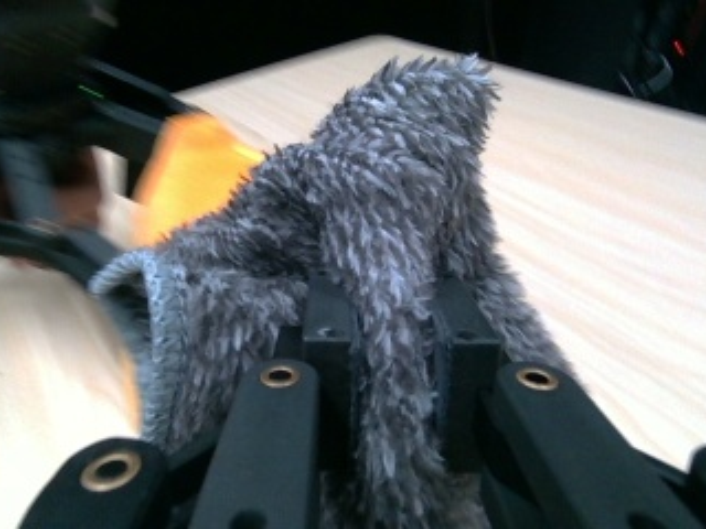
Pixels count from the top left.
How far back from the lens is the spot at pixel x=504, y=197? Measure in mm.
Around 358 mm
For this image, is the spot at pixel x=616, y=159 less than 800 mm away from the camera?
Yes
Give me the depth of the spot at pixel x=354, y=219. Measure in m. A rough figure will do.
Around 0.09 m
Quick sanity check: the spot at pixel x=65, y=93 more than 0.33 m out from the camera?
No
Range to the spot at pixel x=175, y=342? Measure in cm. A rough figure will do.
Around 9 cm
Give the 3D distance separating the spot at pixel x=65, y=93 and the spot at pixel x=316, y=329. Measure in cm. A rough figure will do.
Around 19 cm
